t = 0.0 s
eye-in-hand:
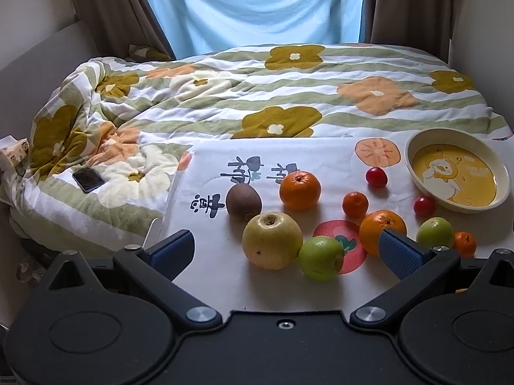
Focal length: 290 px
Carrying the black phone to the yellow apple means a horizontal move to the right in the frame.
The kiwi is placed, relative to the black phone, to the right in this shot.
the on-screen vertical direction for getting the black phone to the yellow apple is down
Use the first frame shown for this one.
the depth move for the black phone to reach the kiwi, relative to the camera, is closer
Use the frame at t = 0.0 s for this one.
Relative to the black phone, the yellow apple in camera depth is closer.
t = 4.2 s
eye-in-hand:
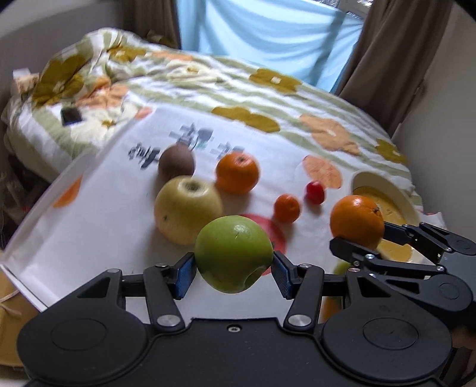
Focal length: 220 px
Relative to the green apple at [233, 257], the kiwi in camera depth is farther.
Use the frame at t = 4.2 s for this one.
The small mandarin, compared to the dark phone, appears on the right side in the image.
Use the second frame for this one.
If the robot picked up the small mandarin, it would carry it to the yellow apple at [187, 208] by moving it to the left in the frame.
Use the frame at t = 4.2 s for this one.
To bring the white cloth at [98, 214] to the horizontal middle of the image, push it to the right.
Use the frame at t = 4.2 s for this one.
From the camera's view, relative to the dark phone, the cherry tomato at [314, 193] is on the right.
